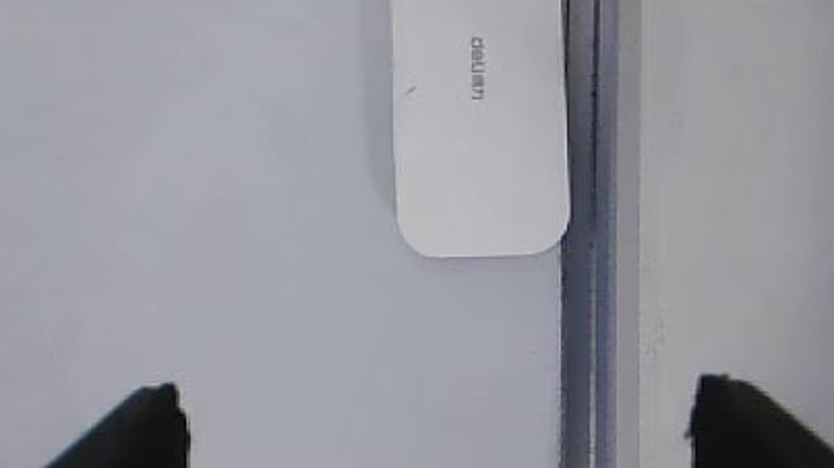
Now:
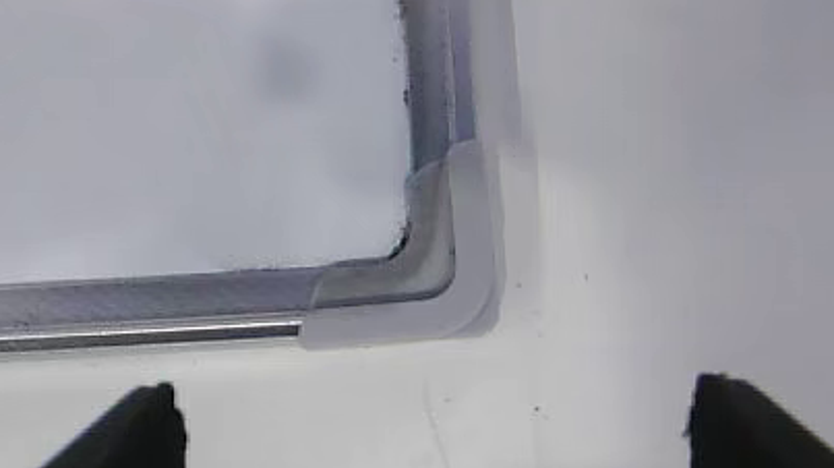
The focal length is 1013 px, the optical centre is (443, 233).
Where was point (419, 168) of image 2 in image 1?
out of view
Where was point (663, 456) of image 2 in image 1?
out of view
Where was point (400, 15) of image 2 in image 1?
out of view
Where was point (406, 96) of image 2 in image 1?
out of view
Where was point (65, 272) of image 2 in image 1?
out of view
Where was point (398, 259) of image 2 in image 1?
out of view
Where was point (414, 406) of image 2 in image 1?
out of view
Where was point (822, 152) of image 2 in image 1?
out of view
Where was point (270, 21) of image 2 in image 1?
out of view
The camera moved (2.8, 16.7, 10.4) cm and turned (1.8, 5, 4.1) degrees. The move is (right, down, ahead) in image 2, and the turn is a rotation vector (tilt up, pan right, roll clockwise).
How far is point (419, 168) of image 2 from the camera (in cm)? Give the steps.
Same point in image 1: out of view, so can't triangulate
Depth ~ 25.8 cm
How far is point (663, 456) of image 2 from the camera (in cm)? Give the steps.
Same point in image 1: out of view, so can't triangulate
Depth ~ 26.0 cm
